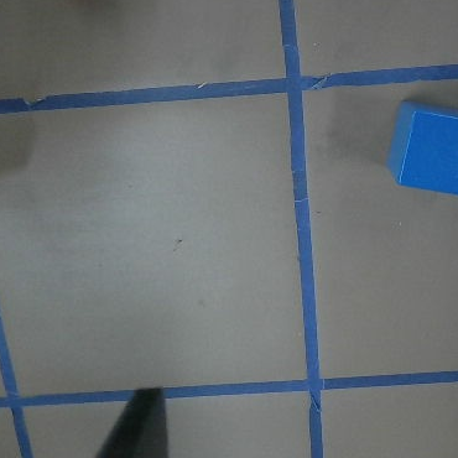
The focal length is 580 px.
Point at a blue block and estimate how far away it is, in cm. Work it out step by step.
Pixel: (436, 152)
Opposite edges: (428, 188), (446, 109)
Span in the image = √((446 − 428)² + (188 − 109)²) = 81 px
Real span ≈ 5.0 cm
Depth = focal length × real span ÷ span in the image = 580 × 5.0 ÷ 81 = 35.8 cm
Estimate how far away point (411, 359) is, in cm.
45.3
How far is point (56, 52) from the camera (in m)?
0.394
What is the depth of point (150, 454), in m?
0.130
